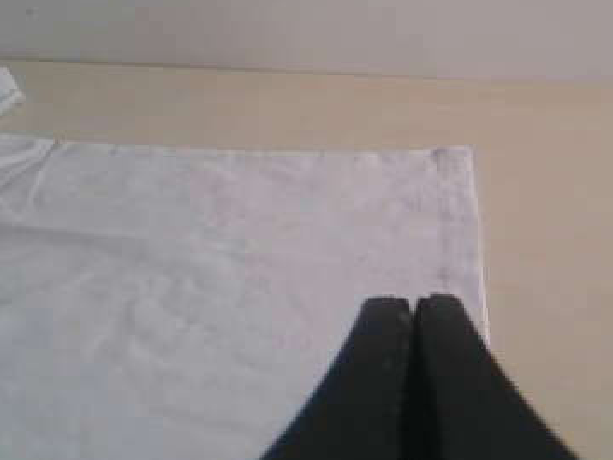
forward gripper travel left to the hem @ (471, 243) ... 33.3 centimeters
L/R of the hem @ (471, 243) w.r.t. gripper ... right
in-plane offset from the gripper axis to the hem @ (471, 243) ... 4.2 centimeters right and 16.3 centimeters down
